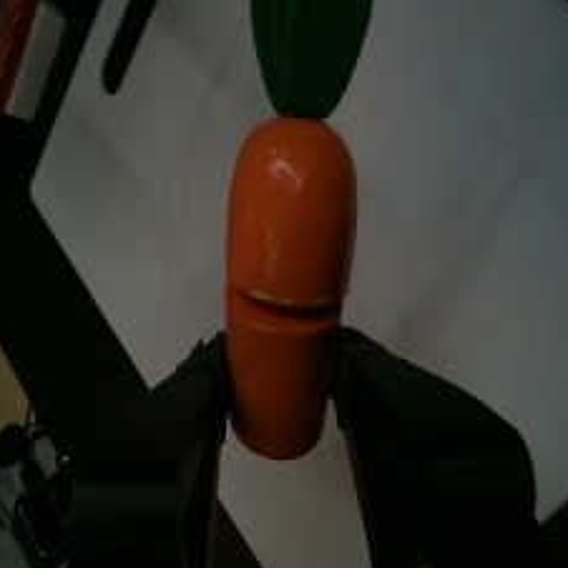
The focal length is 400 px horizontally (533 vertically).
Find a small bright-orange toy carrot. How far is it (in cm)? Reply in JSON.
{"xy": [292, 199], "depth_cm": 8.7}
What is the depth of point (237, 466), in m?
0.25
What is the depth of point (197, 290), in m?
0.26
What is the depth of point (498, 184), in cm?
18.2
